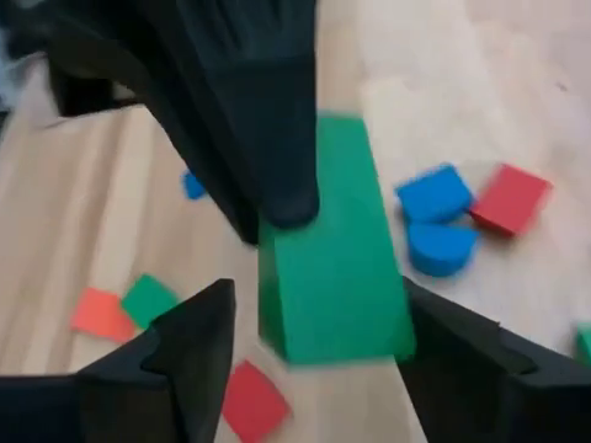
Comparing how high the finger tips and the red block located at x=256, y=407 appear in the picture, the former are higher.
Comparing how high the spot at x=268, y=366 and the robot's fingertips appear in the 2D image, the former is lower.
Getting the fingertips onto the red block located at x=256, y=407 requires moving 2.3 cm left, 11.7 cm down and 7.4 cm forward.
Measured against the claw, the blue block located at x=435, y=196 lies right.
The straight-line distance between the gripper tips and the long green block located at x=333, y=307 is 2.9 cm.
